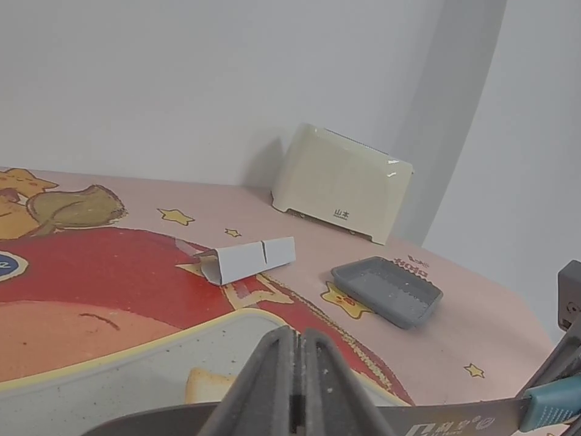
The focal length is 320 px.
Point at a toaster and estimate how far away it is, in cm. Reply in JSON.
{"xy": [339, 185], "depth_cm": 56.9}
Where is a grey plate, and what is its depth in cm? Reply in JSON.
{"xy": [388, 290], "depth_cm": 35.8}
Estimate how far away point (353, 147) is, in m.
0.56
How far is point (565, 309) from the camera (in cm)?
15.7
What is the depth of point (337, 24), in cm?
70.5
